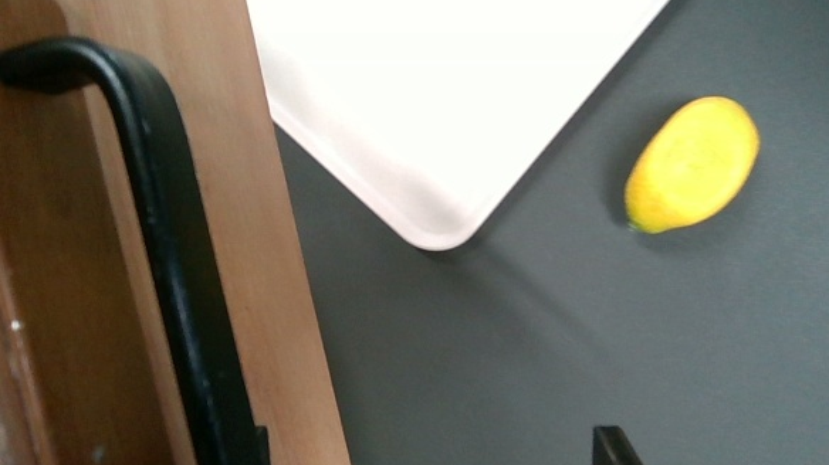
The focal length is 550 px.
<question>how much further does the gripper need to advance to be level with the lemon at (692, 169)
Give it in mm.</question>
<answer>Looks like 153 millimeters.</answer>
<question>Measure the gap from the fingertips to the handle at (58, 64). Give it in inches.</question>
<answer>About 4.9 inches from the handle at (58, 64).</answer>
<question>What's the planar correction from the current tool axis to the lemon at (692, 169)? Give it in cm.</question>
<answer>Move the gripper 13.4 centimeters right and 7.8 centimeters up.</answer>
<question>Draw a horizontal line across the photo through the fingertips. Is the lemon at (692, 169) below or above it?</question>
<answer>The lemon at (692, 169) appears above the fingertips in the photo.</answer>
